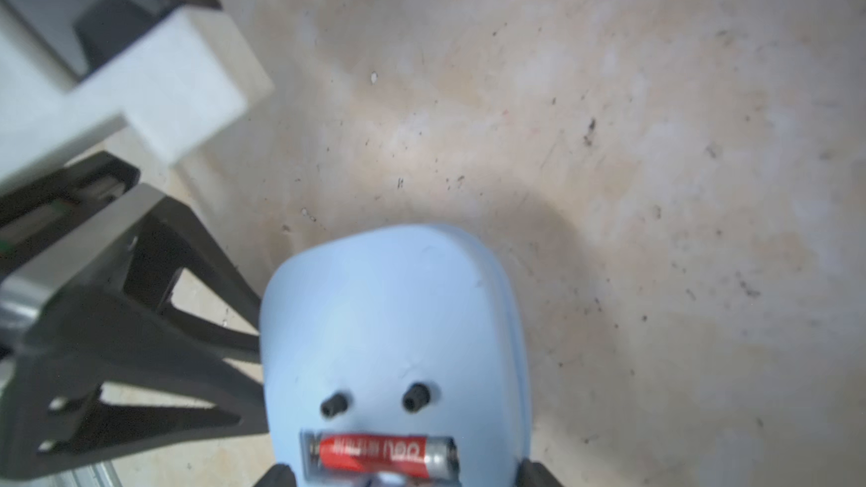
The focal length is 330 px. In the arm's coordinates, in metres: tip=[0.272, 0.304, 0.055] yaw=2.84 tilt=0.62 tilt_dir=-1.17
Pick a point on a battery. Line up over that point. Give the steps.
Battery: at (386, 454)
Going straight down, the gripper lands at: (410, 468)
Gap right in the image ≈ -0.007 m
Gap up in the image ≈ 0.002 m
Image right, in the arm's axes = (cos(yaw), sin(yaw)) = (cos(2.84), sin(2.84)) = (-0.955, 0.297)
Image up, in the arm's axes = (-sin(yaw), cos(yaw)) = (-0.297, -0.955)
Move = gap right × image right + gap up × image up = -0.007 × (-0.955, 0.297) + 0.002 × (-0.297, -0.955) = (0.006, -0.004) m
Goal = tip + move = (0.272, 0.304) + (0.006, -0.004) = (0.278, 0.300) m
Length of the move = √(0.006² + (-0.004)²) = 0.007 m
Lined up already (within 0.02 m)? 0.007 < 0.02, so yes
